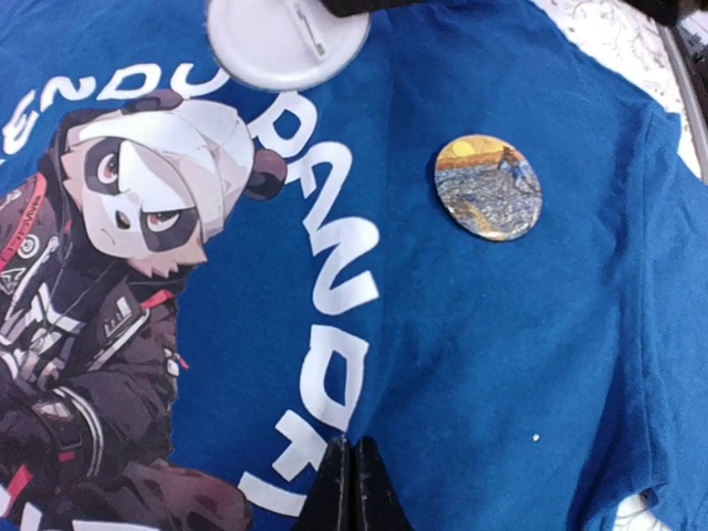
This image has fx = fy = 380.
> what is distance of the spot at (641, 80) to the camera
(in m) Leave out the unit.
0.191
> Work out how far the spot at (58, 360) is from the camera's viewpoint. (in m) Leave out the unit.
0.097
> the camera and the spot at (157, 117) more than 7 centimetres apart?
Yep.
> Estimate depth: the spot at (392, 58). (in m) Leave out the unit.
0.152
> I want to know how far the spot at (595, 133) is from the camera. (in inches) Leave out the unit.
5.9
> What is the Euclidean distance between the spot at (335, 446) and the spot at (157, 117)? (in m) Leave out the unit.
0.134
